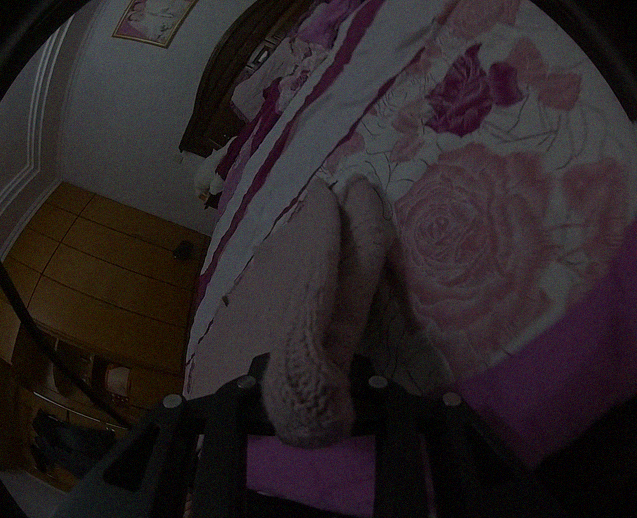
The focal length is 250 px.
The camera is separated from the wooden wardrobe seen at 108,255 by 67.2 in.
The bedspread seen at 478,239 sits 3.7 in from the camera.
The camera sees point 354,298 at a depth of 4.5 in.
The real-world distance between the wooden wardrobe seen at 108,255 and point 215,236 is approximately 65.0 in.
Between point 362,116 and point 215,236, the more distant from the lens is point 215,236.
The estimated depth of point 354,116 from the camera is 9.5 in.
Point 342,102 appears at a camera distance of 10.9 in.
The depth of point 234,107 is 59.0 in.
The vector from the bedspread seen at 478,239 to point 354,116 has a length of 8.8 in.
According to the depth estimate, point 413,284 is 4.9 in from the camera.
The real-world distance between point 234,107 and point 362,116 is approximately 70.6 in.
